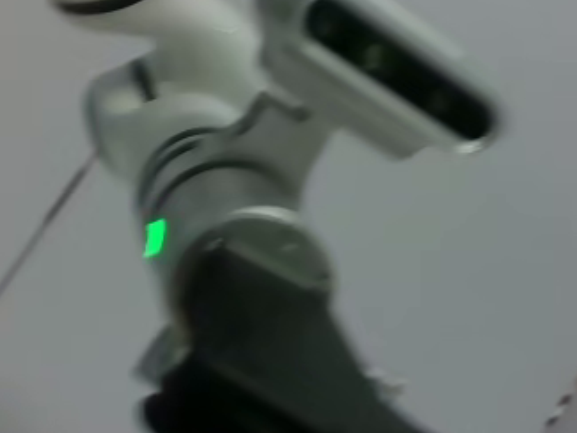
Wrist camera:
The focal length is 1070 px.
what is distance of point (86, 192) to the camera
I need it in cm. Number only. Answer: 79.5
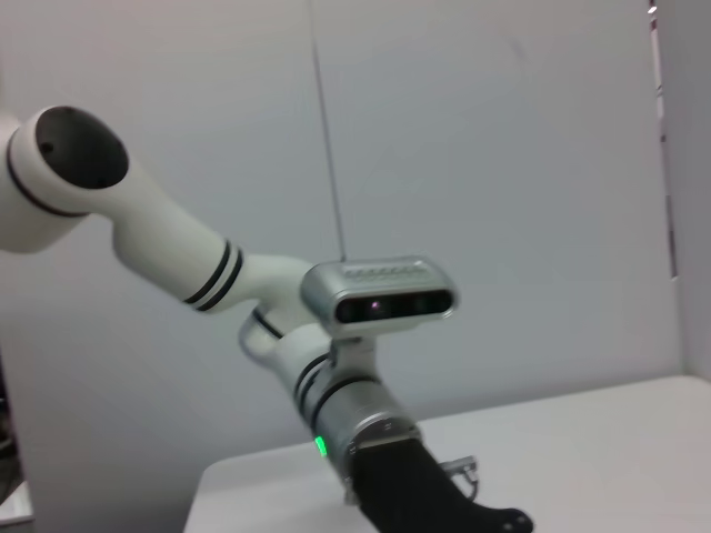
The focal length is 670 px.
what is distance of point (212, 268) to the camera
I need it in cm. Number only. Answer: 53.8
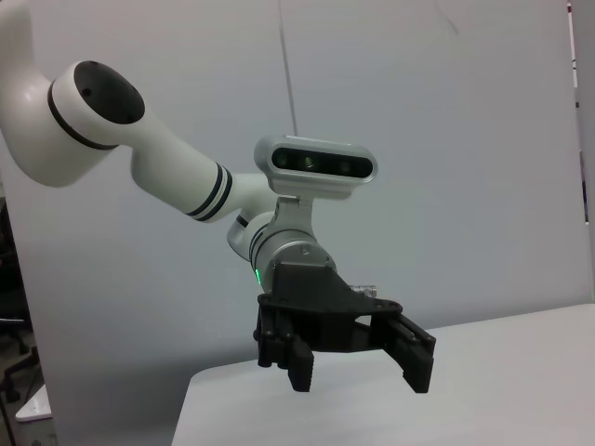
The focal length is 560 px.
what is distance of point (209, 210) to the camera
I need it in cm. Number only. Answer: 52.7
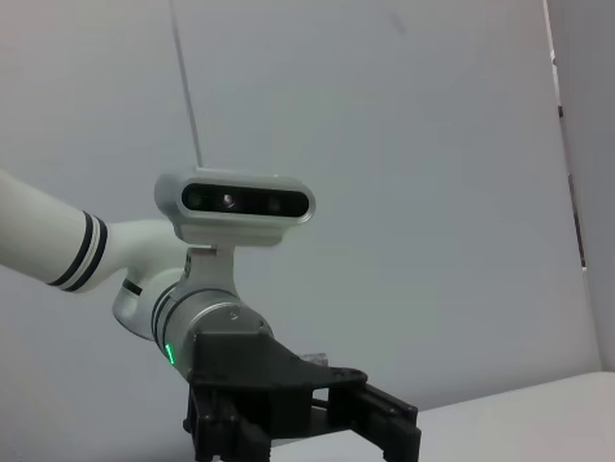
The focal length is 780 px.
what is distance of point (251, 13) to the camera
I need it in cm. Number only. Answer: 86.9
